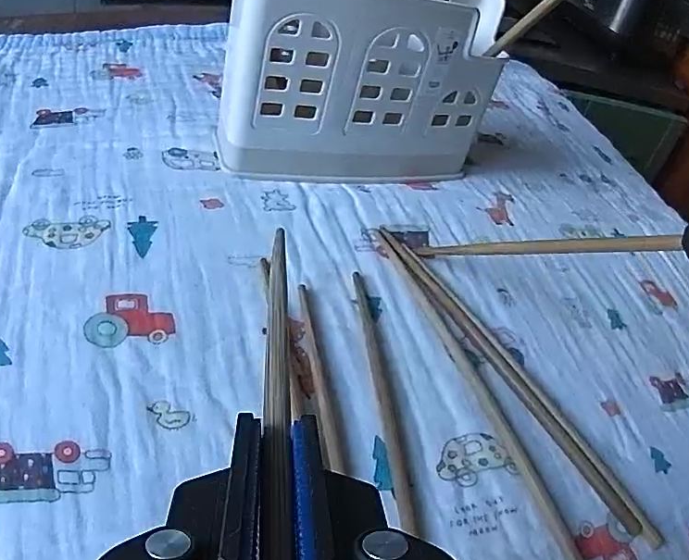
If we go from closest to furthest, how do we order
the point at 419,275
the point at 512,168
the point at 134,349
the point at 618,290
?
the point at 134,349
the point at 419,275
the point at 618,290
the point at 512,168

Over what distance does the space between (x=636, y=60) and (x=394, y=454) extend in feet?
3.554

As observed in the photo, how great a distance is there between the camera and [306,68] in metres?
0.334

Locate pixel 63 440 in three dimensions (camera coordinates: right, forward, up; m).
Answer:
(-0.120, 0.219, -0.070)

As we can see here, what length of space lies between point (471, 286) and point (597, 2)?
3.035 ft

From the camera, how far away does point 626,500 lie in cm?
26.5

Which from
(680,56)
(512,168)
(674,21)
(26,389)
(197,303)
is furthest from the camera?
(680,56)

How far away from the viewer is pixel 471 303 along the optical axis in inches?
13.57

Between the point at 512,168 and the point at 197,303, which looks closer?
the point at 197,303

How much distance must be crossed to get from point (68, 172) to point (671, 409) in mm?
430

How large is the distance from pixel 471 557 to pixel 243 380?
0.447 feet

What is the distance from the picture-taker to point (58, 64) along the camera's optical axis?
0.443 m

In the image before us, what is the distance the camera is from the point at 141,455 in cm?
22.6

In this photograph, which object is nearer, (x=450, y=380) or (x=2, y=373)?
(x=2, y=373)

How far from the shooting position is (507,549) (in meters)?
0.236

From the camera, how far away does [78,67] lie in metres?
0.444

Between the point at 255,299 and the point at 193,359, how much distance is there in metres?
0.053

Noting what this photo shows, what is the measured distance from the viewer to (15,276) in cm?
27.2

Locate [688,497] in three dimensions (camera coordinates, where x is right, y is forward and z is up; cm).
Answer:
(21.0, 28.0, -12.7)

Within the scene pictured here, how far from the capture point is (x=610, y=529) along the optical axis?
254 mm

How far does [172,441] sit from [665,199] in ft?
4.037

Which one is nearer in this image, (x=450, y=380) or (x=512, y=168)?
(x=450, y=380)

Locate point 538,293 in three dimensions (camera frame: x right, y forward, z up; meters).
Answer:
(0.131, 0.369, -0.009)
